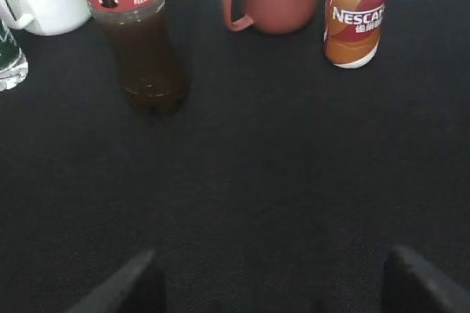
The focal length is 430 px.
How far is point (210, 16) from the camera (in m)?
0.43
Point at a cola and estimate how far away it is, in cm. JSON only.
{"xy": [143, 60], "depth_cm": 31.3}
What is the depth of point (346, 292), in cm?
26.1
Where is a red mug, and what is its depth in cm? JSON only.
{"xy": [271, 15], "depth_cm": 39.7}
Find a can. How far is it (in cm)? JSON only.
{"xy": [354, 34], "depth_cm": 35.4}
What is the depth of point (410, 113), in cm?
34.7
